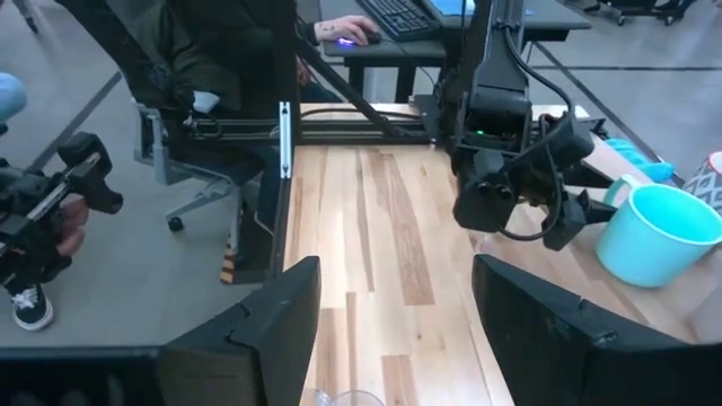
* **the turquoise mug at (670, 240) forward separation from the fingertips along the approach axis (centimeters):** 21.9
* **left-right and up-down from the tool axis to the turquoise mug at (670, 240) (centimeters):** 28.6 right; 10.0 down
